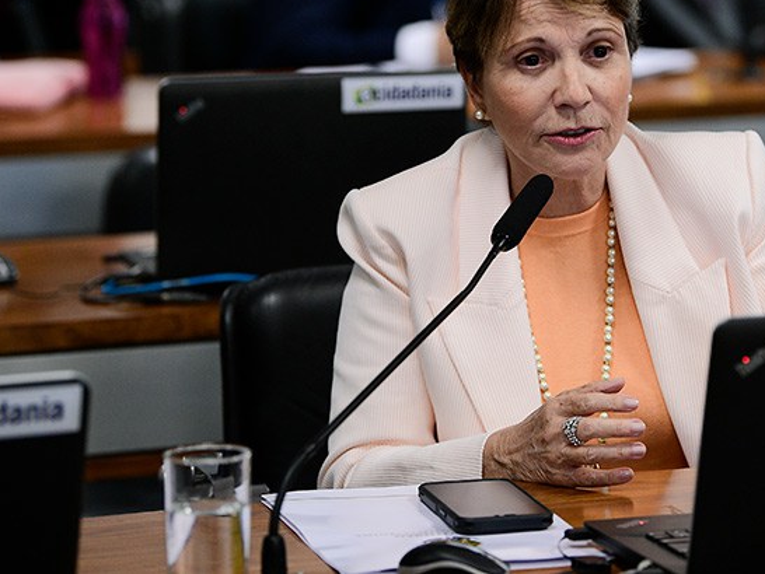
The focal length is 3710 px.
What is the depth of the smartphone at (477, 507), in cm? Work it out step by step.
Opposite edges: (418, 487), (553, 521)
True span across the view ≈ 12.6 cm
Span in pixels = √((553 - 418)² + (521 - 487)²) = 139 px
Distance from the camera = focal length · true span / span in pixels = 3710 · 12.6 / 139 = 336.3 cm
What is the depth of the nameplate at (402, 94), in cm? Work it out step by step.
Opposite edges: (340, 95), (464, 90)
True span across the view ≈ 17.1 cm
Span in pixels = √((464 - 340)² + (95 - 90)²) = 124 px
Distance from the camera = focal length · true span / span in pixels = 3710 · 17.1 / 124 = 511.6 cm
